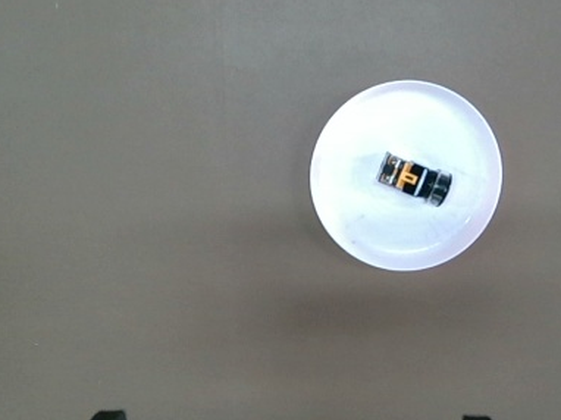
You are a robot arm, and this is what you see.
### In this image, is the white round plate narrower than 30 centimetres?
Yes.

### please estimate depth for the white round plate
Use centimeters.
The distance from the camera to the white round plate is 55.9 centimetres.

